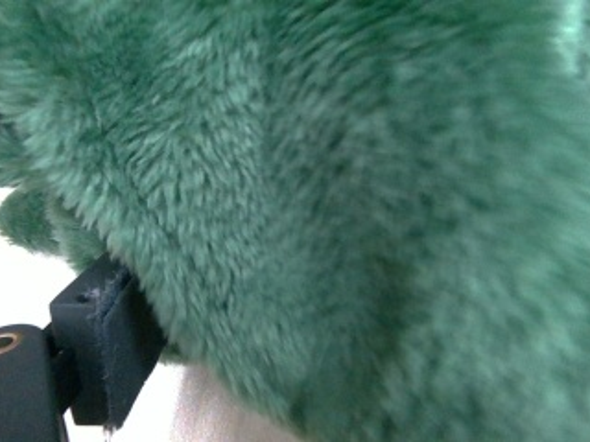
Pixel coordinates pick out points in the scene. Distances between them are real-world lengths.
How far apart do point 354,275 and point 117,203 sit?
48mm

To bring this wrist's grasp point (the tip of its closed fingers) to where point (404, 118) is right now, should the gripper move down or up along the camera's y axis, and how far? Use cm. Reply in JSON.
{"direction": "up", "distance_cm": 2.2}

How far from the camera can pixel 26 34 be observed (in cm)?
7.2

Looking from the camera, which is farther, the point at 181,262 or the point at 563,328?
the point at 181,262

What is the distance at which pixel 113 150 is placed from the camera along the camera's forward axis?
7.8 centimetres

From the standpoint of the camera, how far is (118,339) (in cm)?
7.6

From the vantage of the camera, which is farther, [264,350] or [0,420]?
[264,350]

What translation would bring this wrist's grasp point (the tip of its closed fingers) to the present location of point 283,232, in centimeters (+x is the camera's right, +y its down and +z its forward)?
(-1.2, -0.4, -3.7)

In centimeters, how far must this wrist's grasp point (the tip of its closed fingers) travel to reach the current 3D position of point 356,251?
4.4

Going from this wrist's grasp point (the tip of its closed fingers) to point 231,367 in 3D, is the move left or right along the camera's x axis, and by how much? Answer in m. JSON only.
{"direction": "left", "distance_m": 0.023}

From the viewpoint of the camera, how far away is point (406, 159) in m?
0.062

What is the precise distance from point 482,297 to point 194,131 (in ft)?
0.183

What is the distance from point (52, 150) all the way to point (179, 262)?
3.3 cm

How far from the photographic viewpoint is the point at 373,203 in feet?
0.214

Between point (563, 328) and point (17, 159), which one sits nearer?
point (563, 328)

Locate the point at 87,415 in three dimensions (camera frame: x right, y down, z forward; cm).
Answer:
(-3.9, 3.7, 7.5)

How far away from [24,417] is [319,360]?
4.6 centimetres

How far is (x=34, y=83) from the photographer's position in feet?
0.242

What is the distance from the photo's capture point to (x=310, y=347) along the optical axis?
0.074 metres

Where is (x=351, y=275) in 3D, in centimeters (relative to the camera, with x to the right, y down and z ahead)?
(1.0, 0.9, 6.9)

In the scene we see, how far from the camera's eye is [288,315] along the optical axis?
0.249ft

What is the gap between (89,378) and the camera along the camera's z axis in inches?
2.89

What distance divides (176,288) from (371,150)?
0.046 meters

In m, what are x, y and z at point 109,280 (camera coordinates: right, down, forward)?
(-0.036, 0.012, 0.076)

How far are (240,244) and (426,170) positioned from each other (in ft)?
0.121
